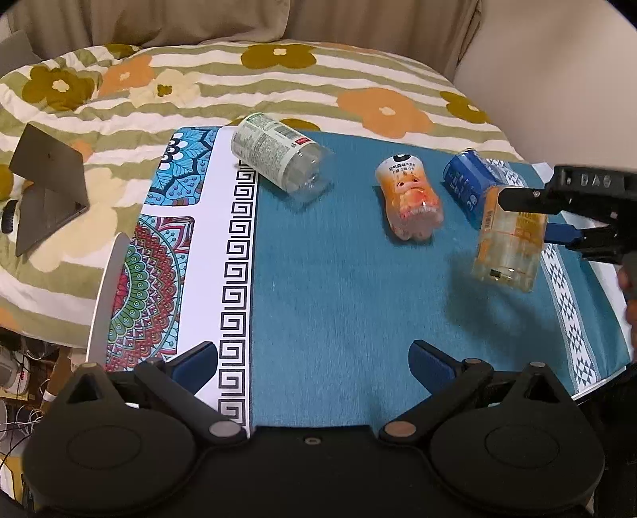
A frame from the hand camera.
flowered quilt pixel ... <279, 80>
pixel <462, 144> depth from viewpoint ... 0.730 m
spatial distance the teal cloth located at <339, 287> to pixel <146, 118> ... 0.729 m
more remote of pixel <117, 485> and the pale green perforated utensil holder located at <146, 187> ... not found
